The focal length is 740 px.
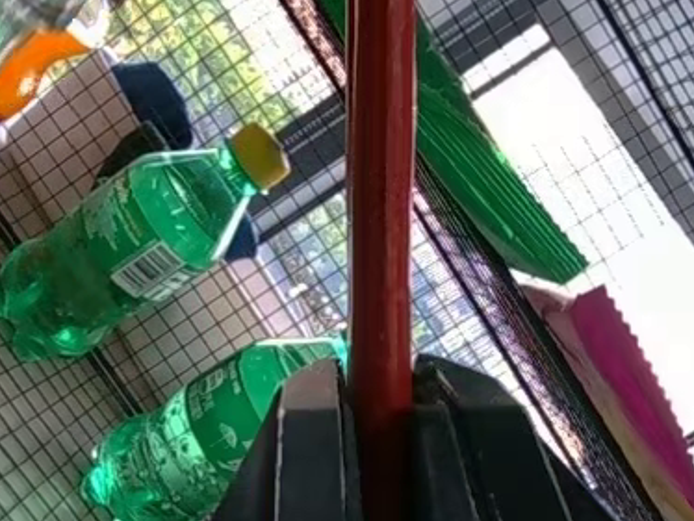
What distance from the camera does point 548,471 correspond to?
70 mm

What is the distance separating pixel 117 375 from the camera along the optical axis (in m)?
0.418

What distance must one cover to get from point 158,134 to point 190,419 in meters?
0.177

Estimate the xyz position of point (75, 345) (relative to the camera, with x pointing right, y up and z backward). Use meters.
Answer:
(-0.133, -0.042, -0.350)

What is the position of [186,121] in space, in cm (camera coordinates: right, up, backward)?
(-10.6, 9.1, -48.6)

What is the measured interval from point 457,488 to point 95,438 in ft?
1.080

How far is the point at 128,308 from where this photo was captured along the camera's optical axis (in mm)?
337

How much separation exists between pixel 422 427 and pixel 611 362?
0.360 feet

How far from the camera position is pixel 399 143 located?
83 millimetres

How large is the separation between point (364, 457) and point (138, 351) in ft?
1.190

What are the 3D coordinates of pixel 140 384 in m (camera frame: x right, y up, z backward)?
(-0.120, -0.072, -0.417)

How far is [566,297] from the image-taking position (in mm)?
175

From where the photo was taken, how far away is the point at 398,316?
8.2cm

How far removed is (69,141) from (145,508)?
0.228 metres

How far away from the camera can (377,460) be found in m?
0.079

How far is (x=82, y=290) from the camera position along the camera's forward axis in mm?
325

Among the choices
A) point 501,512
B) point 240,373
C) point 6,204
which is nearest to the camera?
point 501,512

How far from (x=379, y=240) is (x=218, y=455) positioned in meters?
0.242

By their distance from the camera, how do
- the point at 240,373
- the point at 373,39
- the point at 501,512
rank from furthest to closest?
the point at 240,373 → the point at 373,39 → the point at 501,512

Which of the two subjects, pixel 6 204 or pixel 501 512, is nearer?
pixel 501 512

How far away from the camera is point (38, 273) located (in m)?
0.328

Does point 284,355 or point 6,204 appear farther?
point 6,204

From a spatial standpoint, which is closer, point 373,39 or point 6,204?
point 373,39
